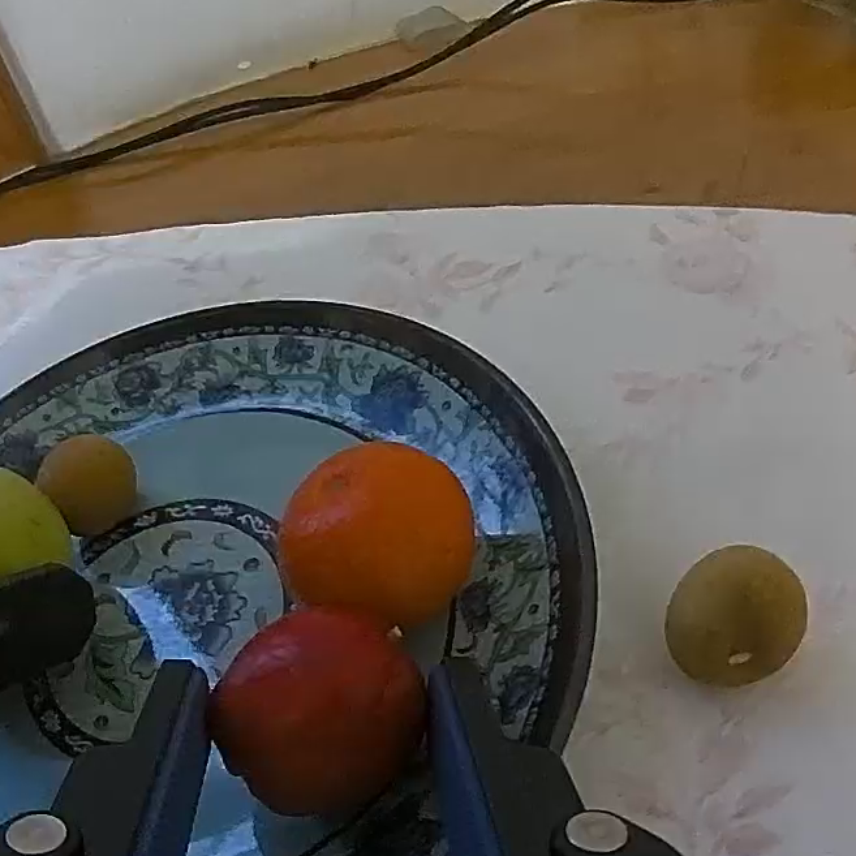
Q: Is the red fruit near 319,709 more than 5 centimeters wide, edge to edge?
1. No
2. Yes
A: 1
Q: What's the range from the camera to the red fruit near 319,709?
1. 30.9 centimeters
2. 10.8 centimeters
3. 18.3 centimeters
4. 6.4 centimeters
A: 2
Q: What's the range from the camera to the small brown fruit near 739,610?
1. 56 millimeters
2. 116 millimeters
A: 2
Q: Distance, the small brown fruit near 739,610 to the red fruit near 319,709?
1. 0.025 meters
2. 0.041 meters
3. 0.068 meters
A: 3
